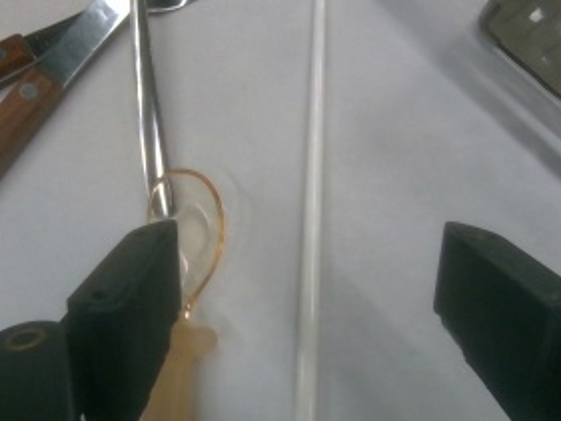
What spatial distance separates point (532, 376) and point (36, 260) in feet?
0.497

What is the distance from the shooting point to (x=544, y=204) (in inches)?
6.15

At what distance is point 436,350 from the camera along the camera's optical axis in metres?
0.144

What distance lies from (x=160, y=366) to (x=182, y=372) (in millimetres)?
51

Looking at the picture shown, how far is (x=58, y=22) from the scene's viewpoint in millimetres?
172

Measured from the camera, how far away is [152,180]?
0.159 meters

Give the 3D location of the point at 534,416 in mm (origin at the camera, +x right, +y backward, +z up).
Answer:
(41, -70, -33)

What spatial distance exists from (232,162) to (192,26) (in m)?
0.062

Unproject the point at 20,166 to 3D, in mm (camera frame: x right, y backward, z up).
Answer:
(-98, -161, 17)

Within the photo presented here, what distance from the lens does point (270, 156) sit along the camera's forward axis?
0.162m

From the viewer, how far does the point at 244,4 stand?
0.588ft

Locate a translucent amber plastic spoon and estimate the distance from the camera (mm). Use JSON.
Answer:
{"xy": [192, 242], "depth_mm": 152}

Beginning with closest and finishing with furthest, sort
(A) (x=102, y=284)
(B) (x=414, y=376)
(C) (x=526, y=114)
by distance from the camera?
(A) (x=102, y=284) < (B) (x=414, y=376) < (C) (x=526, y=114)

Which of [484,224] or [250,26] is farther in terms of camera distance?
[250,26]

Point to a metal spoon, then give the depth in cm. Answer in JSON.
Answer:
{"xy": [146, 108], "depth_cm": 16.6}

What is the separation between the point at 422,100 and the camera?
16.7cm

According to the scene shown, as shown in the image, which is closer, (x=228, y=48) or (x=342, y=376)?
(x=342, y=376)

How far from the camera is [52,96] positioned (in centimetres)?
16.0

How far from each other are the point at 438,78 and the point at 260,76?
6.9 centimetres
